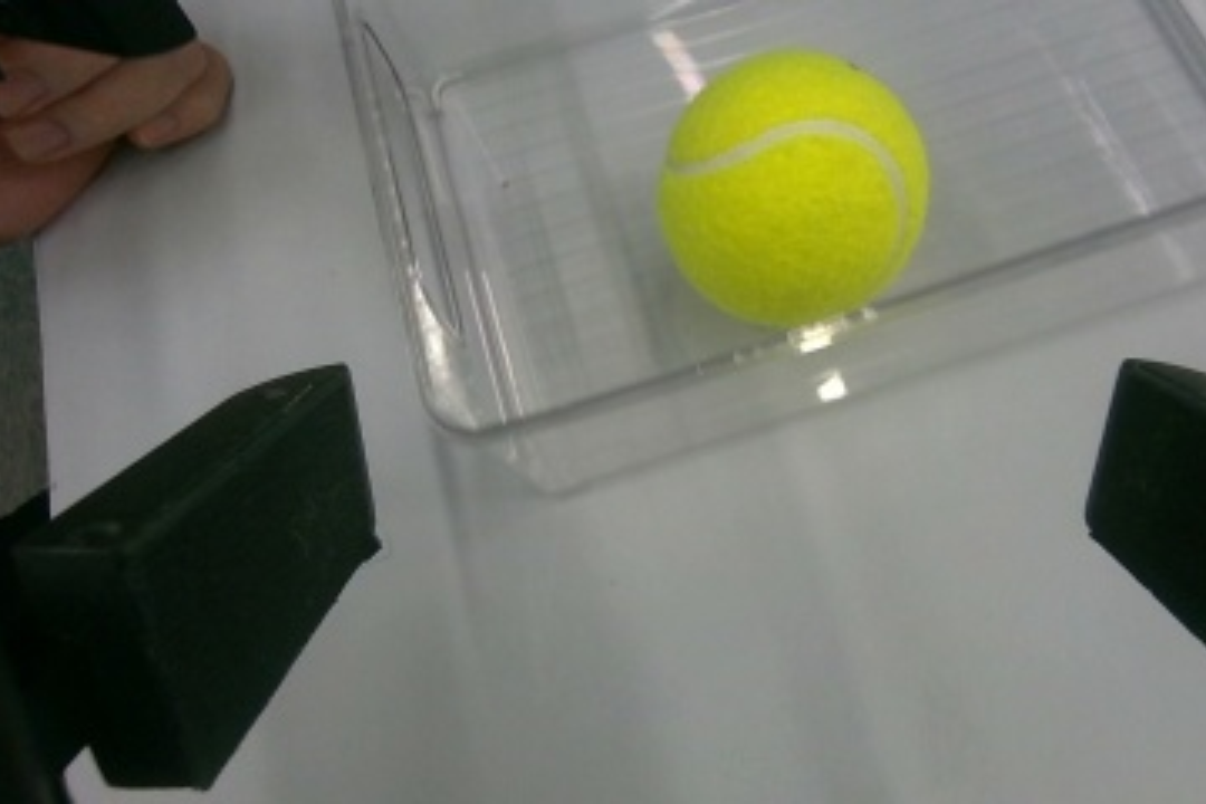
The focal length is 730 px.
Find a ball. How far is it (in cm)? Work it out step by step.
Location: (792, 185)
Opposite edges: (695, 287), (890, 93)
Size in pixels = sqrt((890 - 695)^2 + (287 - 93)^2) = 275 px
Actual size ≈ 6.5 cm
Depth = focal length * actual size / size in pixels = 730 * 6.5 / 275 = 17.3 cm
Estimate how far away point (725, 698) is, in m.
0.192
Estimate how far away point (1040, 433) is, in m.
0.208
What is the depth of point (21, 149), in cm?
21.2
